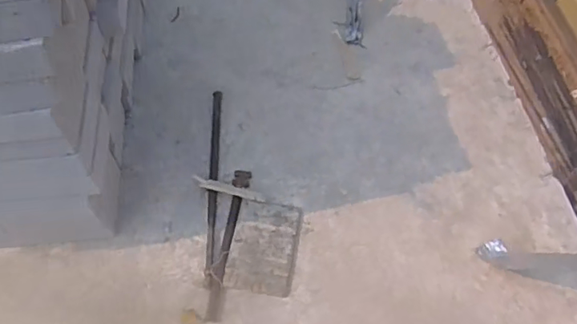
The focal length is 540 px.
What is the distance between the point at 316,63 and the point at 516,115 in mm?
633

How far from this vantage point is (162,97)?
1668mm

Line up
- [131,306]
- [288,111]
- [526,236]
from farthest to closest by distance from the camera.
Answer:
[288,111] > [526,236] > [131,306]

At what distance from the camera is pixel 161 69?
172.0cm

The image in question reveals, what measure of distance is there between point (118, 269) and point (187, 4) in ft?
3.095

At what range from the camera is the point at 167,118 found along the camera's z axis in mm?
1625

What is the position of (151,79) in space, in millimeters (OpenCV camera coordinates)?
(-426, -256, 1694)

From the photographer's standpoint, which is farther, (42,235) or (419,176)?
(419,176)

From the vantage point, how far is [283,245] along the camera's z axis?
1.378 metres

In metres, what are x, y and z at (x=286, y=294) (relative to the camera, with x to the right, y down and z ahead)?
(-0.005, 0.321, 1.316)

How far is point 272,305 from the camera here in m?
1.294

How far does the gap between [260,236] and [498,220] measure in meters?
0.653

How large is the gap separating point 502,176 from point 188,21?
1102 mm

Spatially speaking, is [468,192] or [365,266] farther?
[468,192]

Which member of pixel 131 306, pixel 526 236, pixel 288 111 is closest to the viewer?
pixel 131 306

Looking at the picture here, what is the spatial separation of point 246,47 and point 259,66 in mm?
84

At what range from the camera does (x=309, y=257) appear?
137.2cm

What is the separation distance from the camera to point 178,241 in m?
1.385

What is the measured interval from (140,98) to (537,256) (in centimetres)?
116.6

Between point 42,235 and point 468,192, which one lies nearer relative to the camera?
point 42,235

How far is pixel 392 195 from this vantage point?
1.493 metres

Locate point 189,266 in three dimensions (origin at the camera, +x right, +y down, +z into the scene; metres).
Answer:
(-0.246, 0.259, 1.349)

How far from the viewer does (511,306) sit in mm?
1358
